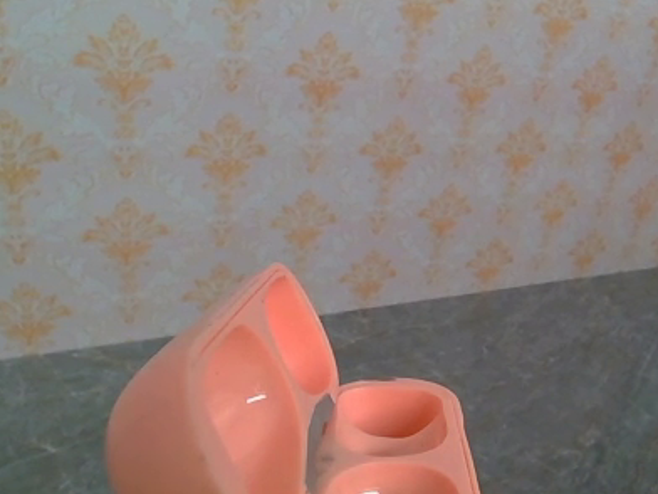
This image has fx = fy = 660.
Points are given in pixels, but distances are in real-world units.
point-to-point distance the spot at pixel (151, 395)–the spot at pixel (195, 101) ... 435 millimetres
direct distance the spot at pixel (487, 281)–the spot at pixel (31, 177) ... 444 millimetres
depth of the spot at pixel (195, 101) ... 476 millimetres
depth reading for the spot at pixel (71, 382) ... 495 millimetres
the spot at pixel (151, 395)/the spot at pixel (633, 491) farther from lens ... the spot at pixel (633, 491)
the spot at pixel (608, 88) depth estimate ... 631 millimetres
